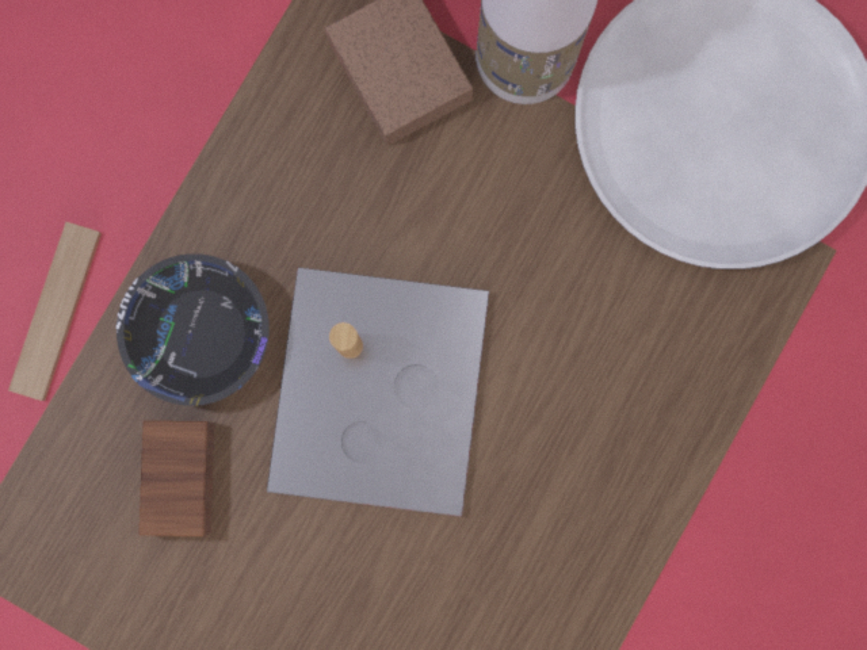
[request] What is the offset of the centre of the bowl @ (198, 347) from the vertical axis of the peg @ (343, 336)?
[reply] 8.7 cm
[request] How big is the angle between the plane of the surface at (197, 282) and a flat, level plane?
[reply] 53°
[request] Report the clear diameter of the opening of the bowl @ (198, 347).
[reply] 7.7 cm
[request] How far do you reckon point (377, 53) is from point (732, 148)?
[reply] 21.6 cm
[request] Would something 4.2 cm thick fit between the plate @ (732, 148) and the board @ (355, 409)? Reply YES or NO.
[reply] YES
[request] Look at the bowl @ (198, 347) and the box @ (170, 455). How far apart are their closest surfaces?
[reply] 1.0 cm
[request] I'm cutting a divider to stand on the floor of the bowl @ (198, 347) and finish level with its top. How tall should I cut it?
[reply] 2.6 cm
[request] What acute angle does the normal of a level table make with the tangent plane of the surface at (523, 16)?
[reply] 27°
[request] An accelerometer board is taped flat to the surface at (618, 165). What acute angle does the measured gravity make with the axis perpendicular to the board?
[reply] 0°
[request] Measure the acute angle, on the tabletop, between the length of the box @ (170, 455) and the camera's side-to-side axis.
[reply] 89°
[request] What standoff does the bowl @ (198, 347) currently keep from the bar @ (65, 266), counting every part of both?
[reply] 4.0 cm
